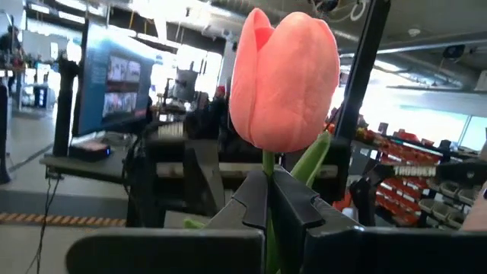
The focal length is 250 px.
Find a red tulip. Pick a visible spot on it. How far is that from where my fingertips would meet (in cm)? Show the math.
Where the fingertips would meet: at (268, 182), depth ≈ 11.0 cm
Red tulip: at (286, 71), depth ≈ 8.6 cm
Ahead = object depth - fingertip depth = 8.6 - 11.0 = -2.4 cm
Right of the fingertips ≈ 0.4 cm
Down from the fingertips ≈ -4.3 cm
Total distance = √(ahead² + right² + down²) = √((-2.4)² + 0.4² + (-4.3)²) = 4.9 cm
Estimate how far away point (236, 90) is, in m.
0.091
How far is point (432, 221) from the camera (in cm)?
294.1
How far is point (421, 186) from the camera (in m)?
3.190
